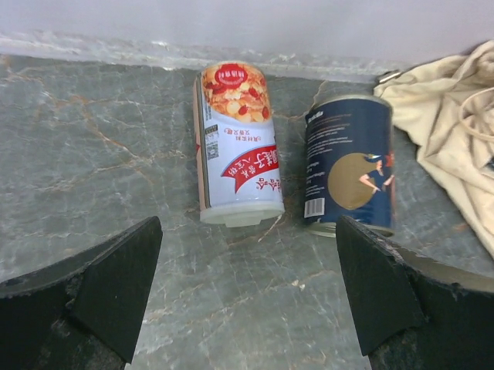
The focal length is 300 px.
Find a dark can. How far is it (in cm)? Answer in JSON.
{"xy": [349, 132], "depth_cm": 23.5}
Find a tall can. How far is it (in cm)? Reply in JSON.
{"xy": [241, 194], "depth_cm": 21.0}
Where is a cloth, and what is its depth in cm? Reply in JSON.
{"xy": [441, 100], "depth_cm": 32.6}
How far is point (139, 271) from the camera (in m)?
0.119
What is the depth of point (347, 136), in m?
0.235
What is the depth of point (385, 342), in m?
0.094
